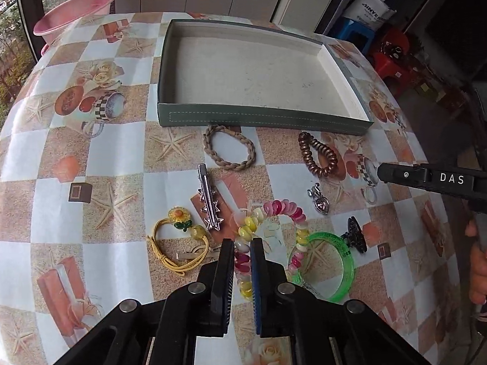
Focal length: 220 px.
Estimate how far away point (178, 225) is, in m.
0.18
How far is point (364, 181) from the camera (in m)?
0.27
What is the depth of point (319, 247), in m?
0.22
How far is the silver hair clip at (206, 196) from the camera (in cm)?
20.4
